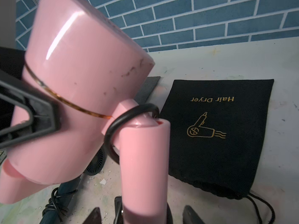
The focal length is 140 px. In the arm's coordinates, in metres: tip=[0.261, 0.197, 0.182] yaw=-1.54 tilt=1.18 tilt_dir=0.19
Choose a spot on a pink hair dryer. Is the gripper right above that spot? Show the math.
Pink hair dryer: at (82, 87)
Where the gripper would land: (139, 212)
Offset right in the picture ≈ -0.003 m
Offset up in the picture ≈ 0.036 m
Picture right, in the arm's axes = (cos(yaw), sin(yaw)) = (cos(-1.54), sin(-1.54)) = (0.031, -1.000)
Picture up, in the arm's axes = (-sin(yaw), cos(yaw)) = (1.000, 0.031)
Move = offset right · picture right + offset up · picture up = -0.003 · (0.031, -1.000) + 0.036 · (1.000, 0.031) = (0.036, 0.004) m
New position = tip + move = (0.261, 0.197) + (0.036, 0.004) = (0.297, 0.201) m
Distance to move = √(0.036² + 0.004²) = 0.036 m
Lined up (within 0.02 m)? 0.036 ≥ 0.02, so no
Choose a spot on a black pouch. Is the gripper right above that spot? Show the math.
Black pouch: at (219, 135)
Where the gripper would land: (139, 212)
Offset right in the picture ≈ 0.107 m
Offset up in the picture ≈ 0.147 m
Picture right, in the arm's axes = (cos(yaw), sin(yaw)) = (cos(-1.54), sin(-1.54)) = (0.031, -1.000)
Picture up, in the arm's axes = (-sin(yaw), cos(yaw)) = (1.000, 0.031)
Move = offset right · picture right + offset up · picture up = 0.107 · (0.031, -1.000) + 0.147 · (1.000, 0.031) = (0.150, -0.102) m
New position = tip + move = (0.261, 0.197) + (0.150, -0.102) = (0.411, 0.095) m
Distance to move = √(0.150² + (-0.102)²) = 0.181 m
Lined up (within 0.02 m)? 0.181 ≥ 0.02, so no
